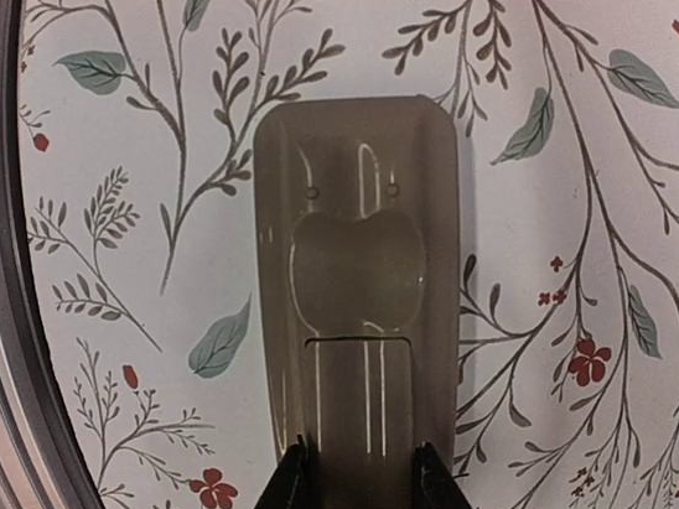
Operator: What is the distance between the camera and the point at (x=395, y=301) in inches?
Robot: 3.5
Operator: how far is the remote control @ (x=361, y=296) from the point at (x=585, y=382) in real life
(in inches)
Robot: 3.2
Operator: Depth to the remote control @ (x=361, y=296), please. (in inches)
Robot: 3.5
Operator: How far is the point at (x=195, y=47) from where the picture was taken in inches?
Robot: 4.4
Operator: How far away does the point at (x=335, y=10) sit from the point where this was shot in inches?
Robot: 4.2
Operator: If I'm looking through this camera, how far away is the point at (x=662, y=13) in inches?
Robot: 3.7
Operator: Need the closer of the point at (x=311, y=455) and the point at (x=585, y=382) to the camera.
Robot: point at (x=311, y=455)
